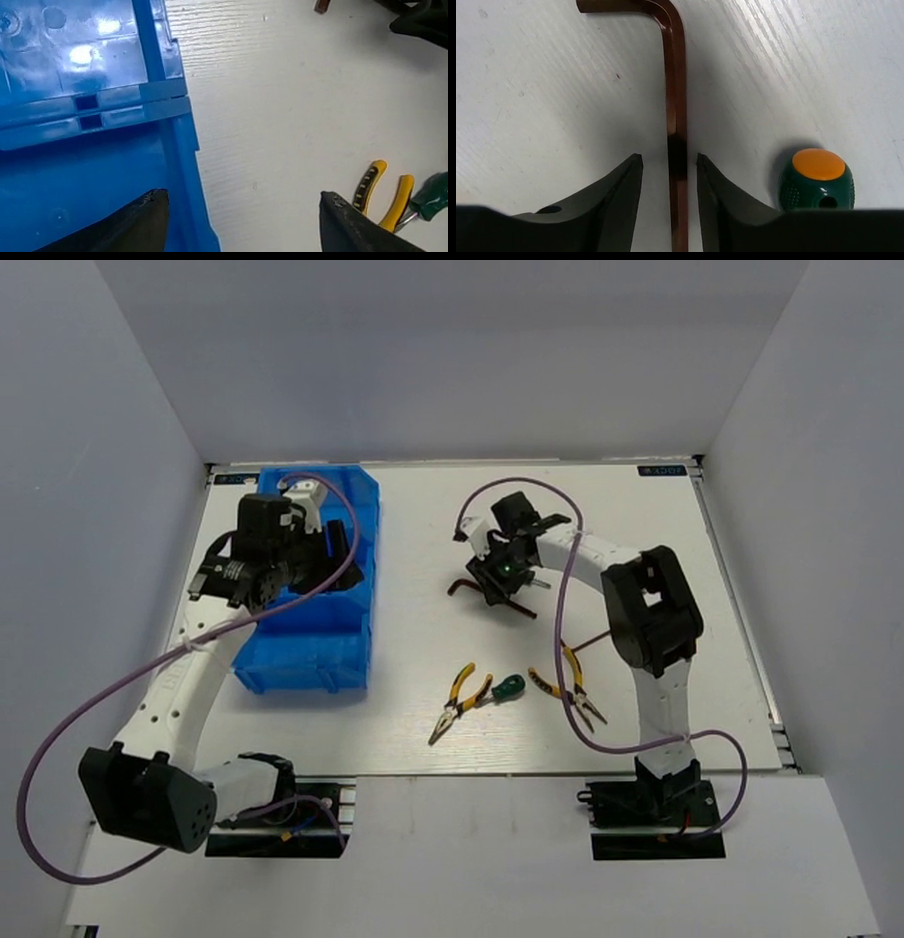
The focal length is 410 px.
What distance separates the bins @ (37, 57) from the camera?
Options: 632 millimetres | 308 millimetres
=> 308 millimetres
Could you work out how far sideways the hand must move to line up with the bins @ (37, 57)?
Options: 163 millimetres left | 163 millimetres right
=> 163 millimetres left
